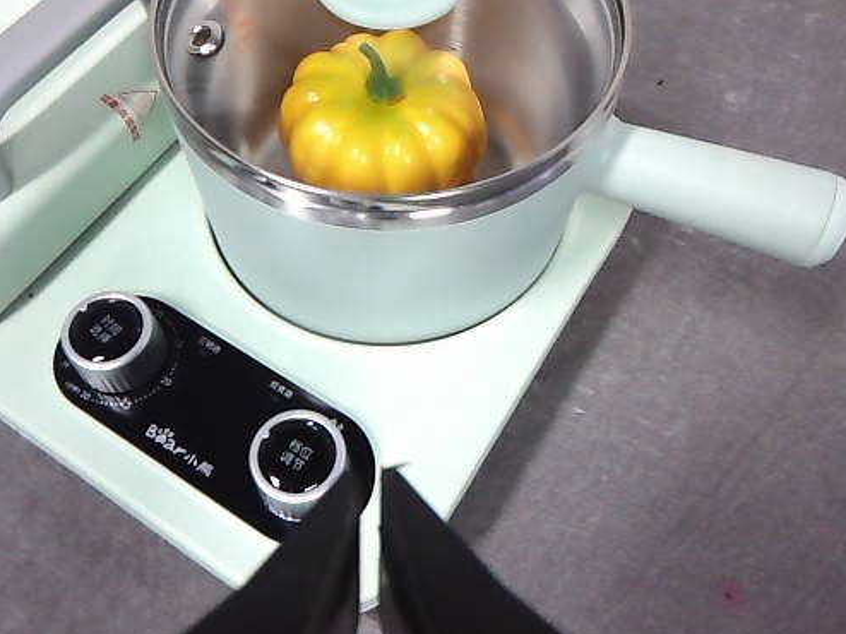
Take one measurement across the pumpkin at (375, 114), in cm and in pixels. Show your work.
True span ≈ 7.9 cm
Edge pixels: (277, 121), (482, 107)
Span in pixels = sqrt((482 - 277)^2 + (121 - 107)^2) = 205 px
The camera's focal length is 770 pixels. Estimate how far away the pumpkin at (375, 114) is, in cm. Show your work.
Distance = focal length * true span / span in pixels = 770 * 7.9 / 205 = 29.7 cm
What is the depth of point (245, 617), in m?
0.080
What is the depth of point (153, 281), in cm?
31.3
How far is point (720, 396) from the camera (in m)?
0.346
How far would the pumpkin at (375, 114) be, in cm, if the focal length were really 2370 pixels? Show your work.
Distance = focal length * true span / span in pixels = 2370 * 7.9 / 205 = 91.3 cm
